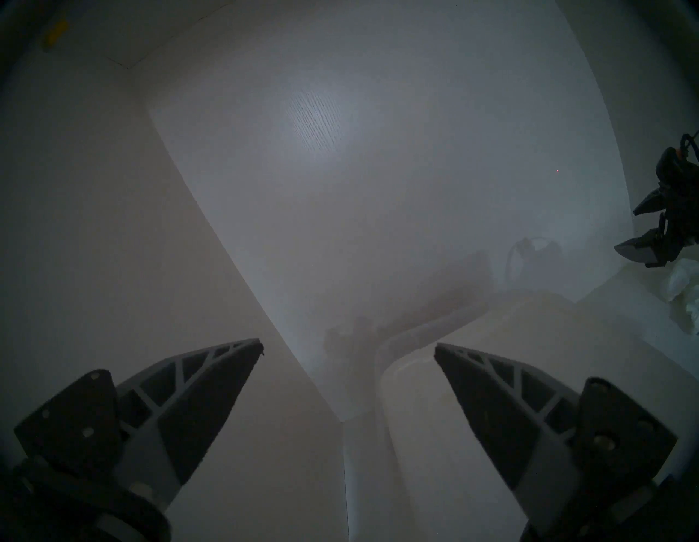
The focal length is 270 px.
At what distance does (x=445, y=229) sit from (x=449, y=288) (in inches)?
5.33

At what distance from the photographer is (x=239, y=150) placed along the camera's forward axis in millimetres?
474

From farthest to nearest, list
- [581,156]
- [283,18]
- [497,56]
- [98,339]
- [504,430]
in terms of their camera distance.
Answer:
[581,156]
[497,56]
[283,18]
[98,339]
[504,430]

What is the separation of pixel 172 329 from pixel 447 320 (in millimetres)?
541

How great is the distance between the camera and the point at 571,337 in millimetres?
290

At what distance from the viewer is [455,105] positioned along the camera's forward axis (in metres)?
0.484

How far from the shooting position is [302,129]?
18.70 inches

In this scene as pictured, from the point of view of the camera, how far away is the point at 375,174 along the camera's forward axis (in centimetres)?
50.8

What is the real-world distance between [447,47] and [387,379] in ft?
2.011

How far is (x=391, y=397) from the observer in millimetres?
347

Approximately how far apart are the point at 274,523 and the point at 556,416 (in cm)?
38.1

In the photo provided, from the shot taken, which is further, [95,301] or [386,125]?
[386,125]

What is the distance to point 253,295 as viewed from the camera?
54.7cm

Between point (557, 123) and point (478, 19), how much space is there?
0.925 feet

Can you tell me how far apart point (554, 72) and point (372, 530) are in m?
0.997

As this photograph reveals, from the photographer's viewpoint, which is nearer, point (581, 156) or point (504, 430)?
point (504, 430)

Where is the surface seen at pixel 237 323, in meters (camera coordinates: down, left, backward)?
(0.092, 0.189, -0.446)

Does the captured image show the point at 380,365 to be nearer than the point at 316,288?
No

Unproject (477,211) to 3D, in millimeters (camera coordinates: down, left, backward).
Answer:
(-124, -274, -544)

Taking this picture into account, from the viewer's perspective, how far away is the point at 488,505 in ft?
0.612

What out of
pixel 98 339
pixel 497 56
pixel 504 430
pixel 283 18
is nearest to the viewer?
pixel 504 430

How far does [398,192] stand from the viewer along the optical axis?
20.50 inches

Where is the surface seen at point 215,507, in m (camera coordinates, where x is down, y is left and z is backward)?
(0.243, 0.135, -0.221)
